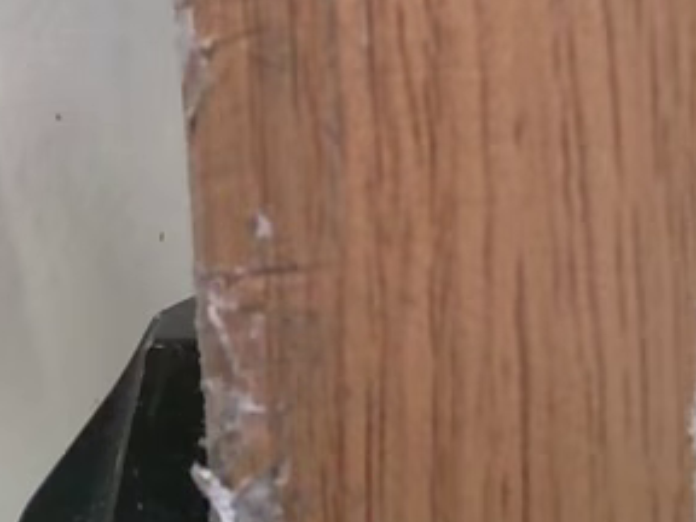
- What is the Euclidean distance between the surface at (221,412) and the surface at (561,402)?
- 21 millimetres.
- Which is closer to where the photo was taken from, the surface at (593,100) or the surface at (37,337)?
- The surface at (593,100).
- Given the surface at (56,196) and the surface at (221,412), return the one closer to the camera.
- The surface at (221,412).
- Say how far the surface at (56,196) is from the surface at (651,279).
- 165 millimetres.
